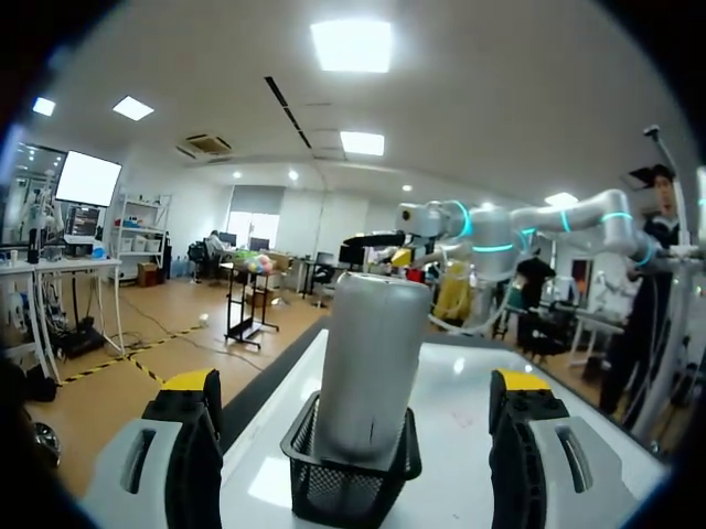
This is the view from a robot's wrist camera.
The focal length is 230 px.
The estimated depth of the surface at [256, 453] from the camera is 16.5 cm.
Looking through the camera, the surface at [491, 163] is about 270.1 cm away.
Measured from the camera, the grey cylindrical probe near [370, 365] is 9.4 cm away.
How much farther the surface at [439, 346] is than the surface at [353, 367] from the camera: 50.8 cm.
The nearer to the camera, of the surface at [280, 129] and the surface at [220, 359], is the surface at [220, 359].
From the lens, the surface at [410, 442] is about 11.4 cm away.
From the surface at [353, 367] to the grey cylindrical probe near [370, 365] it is 0.7 cm.
